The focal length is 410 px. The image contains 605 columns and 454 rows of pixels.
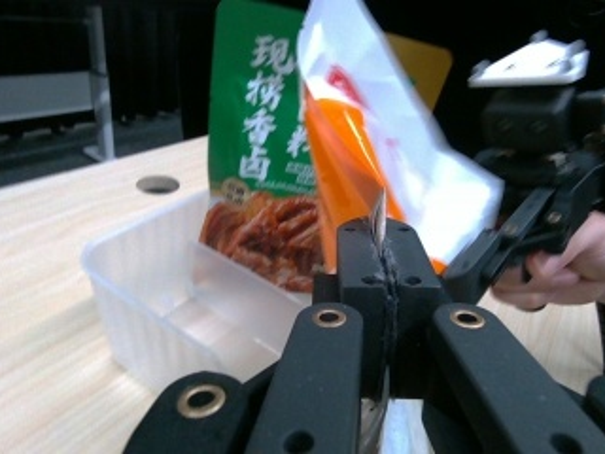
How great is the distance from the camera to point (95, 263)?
26.5 centimetres

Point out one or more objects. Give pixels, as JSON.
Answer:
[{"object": "clear plastic container", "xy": [154, 284]}]

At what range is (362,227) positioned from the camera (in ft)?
0.366

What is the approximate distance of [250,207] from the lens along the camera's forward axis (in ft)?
1.071

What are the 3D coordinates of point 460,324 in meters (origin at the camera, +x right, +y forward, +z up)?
(0.027, 0.068, -0.017)

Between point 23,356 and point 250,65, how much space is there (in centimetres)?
25.2

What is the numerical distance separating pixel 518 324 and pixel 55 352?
409 mm

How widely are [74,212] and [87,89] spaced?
1589 mm

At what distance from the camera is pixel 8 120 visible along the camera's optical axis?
1.621 metres

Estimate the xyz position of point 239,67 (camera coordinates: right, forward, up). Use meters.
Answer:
(-0.042, 0.282, 0.108)

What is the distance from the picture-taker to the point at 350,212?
134mm

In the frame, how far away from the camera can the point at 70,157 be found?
1942 mm

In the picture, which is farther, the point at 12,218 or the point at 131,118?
the point at 131,118

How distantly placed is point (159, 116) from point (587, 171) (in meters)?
2.708

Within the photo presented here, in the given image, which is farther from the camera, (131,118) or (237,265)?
(131,118)

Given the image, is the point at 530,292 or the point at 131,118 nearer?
the point at 530,292

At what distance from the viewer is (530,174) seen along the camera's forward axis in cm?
22.2

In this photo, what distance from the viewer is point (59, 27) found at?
5.949ft
